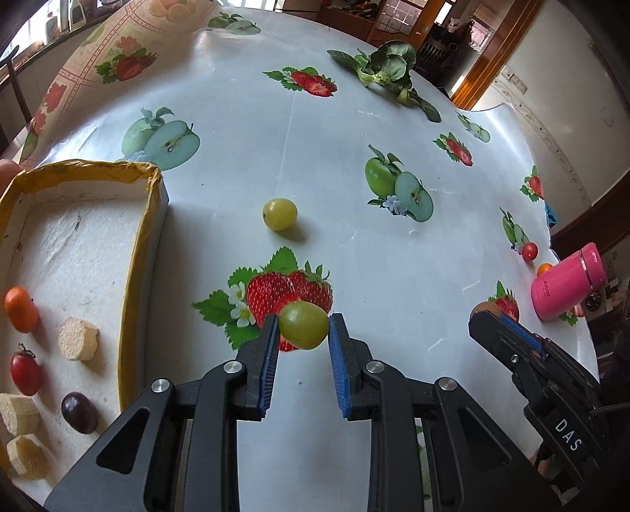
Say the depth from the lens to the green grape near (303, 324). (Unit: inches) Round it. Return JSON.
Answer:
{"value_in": 4}
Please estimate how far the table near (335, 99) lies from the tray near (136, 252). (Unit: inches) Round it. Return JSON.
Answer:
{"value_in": 11}
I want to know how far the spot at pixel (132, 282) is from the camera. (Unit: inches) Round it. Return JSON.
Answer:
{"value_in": 4}
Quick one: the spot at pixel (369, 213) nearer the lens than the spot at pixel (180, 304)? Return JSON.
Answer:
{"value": false}
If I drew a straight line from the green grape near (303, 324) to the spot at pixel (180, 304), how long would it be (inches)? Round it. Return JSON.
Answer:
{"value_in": 3}
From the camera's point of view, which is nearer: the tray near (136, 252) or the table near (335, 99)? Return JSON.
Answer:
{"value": "tray"}
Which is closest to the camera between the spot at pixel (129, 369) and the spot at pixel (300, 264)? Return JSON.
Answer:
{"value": "spot at pixel (129, 369)"}
